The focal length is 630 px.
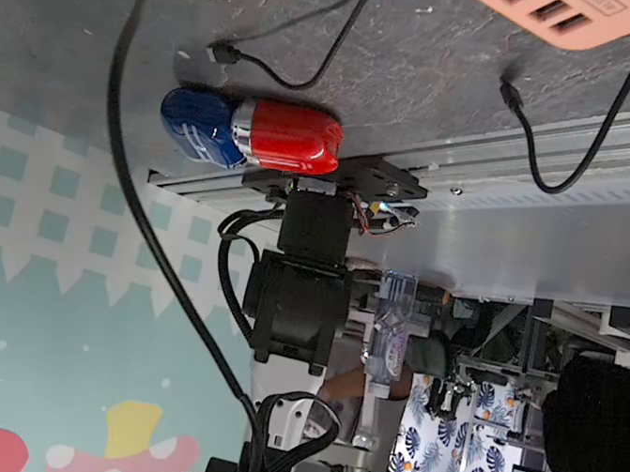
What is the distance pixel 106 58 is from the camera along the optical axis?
1.377 ft

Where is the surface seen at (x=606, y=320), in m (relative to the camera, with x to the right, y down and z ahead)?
(0.403, 0.110, 0.868)

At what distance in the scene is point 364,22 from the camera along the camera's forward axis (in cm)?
29.6

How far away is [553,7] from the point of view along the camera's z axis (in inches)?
7.86

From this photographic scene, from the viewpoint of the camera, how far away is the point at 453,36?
28.6cm

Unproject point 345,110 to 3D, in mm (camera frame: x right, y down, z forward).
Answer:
(19, -73, 402)

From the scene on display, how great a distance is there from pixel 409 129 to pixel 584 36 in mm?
203

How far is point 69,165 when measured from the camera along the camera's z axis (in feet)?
2.459

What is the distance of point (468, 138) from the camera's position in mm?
397

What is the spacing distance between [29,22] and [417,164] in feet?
0.900

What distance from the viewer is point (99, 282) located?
771 millimetres

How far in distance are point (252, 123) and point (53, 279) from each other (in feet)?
1.454

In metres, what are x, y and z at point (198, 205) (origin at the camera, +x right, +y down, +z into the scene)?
(-0.157, -0.037, 0.851)

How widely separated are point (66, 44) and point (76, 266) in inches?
15.54

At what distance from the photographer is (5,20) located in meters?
0.401

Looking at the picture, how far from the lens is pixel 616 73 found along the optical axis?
11.21 inches
